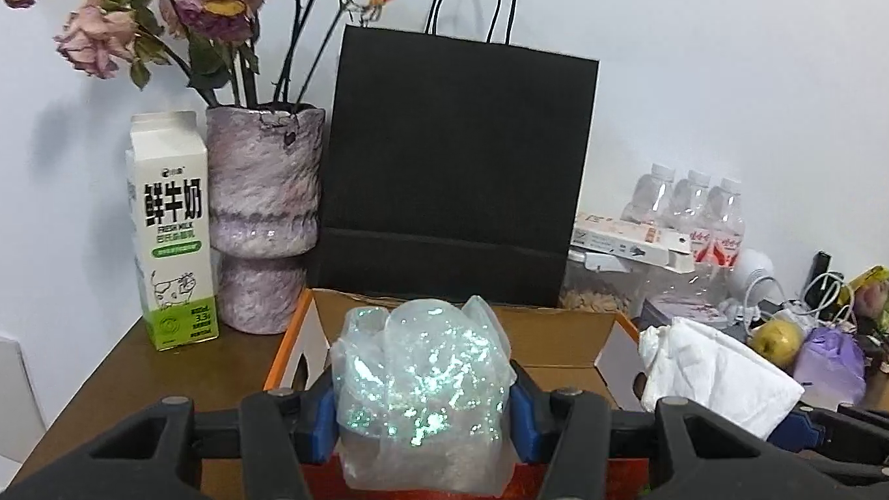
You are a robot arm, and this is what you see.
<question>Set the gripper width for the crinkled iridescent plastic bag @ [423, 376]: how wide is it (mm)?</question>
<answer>43 millimetres</answer>
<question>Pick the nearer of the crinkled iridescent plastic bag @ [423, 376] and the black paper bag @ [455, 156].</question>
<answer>The crinkled iridescent plastic bag</answer>
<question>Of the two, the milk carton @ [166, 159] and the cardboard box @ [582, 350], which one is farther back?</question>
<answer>The cardboard box</answer>
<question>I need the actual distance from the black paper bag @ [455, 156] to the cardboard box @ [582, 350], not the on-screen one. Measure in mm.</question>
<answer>245 millimetres</answer>
